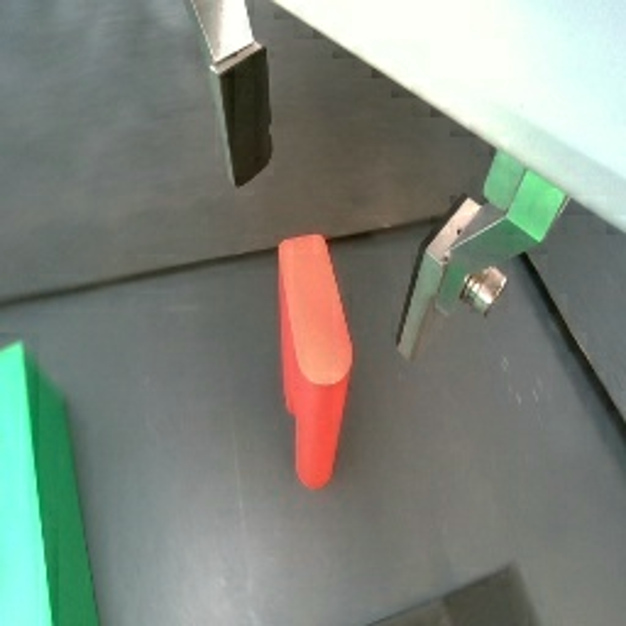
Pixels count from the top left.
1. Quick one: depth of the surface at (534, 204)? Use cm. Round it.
The surface at (534, 204) sits about 9 cm away.
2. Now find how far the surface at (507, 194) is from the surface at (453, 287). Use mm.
approx 27 mm
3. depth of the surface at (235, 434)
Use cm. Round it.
Roughly 25 cm from the viewpoint.
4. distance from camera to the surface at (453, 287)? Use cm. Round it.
Around 11 cm.
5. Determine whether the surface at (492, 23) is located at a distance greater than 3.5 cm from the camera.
yes
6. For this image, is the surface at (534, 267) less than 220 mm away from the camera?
no
